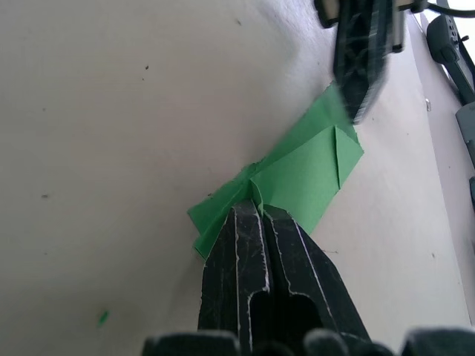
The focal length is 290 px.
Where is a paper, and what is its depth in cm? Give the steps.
Pixel: (297, 179)
Opposite edges: (259, 161), (315, 224)
Apparent size = sqrt((315 - 259)**2 + (224 - 161)**2) = 84 px
Physical size ~ 4.0 cm
Depth = focal length * physical size / apparent size = 290 * 4.0 / 84 = 13.8 cm
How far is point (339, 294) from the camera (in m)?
0.06
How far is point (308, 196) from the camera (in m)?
0.14
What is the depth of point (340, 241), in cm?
15.8
